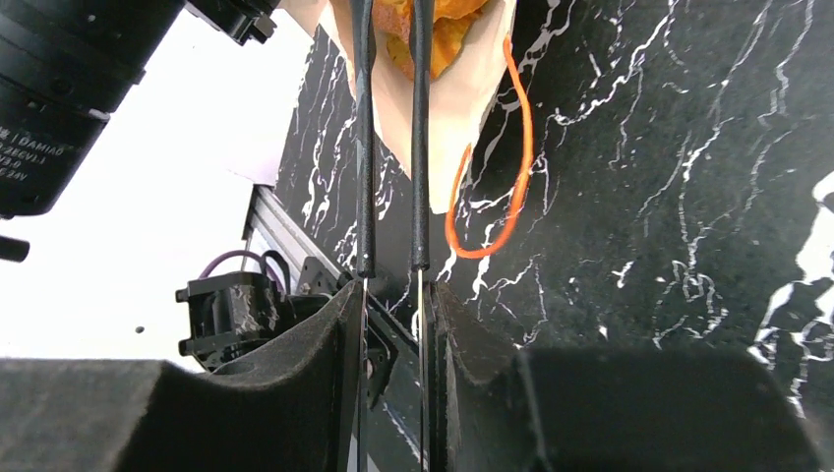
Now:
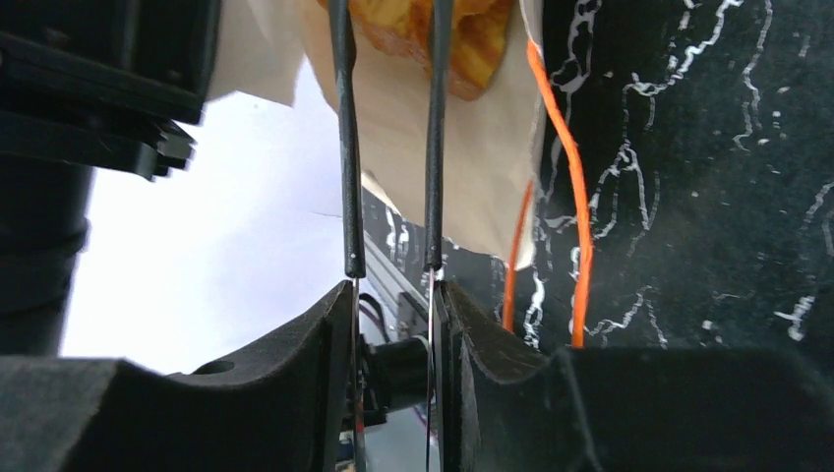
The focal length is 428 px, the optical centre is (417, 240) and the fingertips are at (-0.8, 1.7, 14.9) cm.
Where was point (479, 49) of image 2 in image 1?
[441, 46]
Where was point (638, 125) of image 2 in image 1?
[552, 143]
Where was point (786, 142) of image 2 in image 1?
[635, 168]
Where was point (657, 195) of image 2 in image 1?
[556, 192]
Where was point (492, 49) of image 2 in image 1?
[450, 50]
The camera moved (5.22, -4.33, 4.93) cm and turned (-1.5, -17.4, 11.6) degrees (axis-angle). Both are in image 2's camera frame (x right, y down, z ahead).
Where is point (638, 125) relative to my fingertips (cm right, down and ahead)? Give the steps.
Match in image 1: (552, 143)
Lens distortion: small
Corrected for the turn = (552, 143) rotated by (1.5, 17.4, -11.6) degrees = (687, 71)
Parallax in y = 71 - 125 = -54 px
Pixels from centre = 71 - 240 = -169 px
Depth = (focal length * move down - pixels from centre * move ahead) / parallax = (428 * (-4.33) - (-169) * 4.93) / (-54) = (-1853.24 - (-833.17)) / (-54) = -1020.07 / (-54) = 18.9 cm
Right of the camera = (x - centre x) * depth / focal length = (638 - 417) * 18.9 / 428 = 9.8 cm
Down from the camera = (y - centre y) * depth / focal length = (125 - 240) * 18.9 / 428 = -5.1 cm
Offset = (right, down, depth) - fingertips = (9.8, -5.1, 18.9) - (-0.8, 1.7, 14.9) = (10.6, -6.8, 4.0) cm
If I closed now, would that point be between the fingertips? no
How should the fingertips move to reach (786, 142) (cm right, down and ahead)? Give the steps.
Match in image 1: (635, 168)
Lens distortion: small
Corrected for the turn = (635, 168) rotated by (1.5, 17.4, -11.6) degrees = (810, 70)
Parallax in y = 70 - 142 = -72 px
Pixels from centre = 70 - 240 = -170 px
Depth = (focal length * move down - pixels from centre * move ahead) / parallax = (428 * (-4.33) - (-170) * 4.93) / (-72) = (-1853.24 - (-838.1)) / (-72) = -1015.14 / (-72) = 14.1 cm
Right of the camera: about 12.3 cm
Down from the camera: about -3.3 cm
Offset = (right, down, depth) - fingertips = (12.3, -3.3, 14.1) - (-0.8, 1.7, 14.9) = (13.1, -5.0, -0.8) cm
If I closed now, would that point be between the fingertips? no
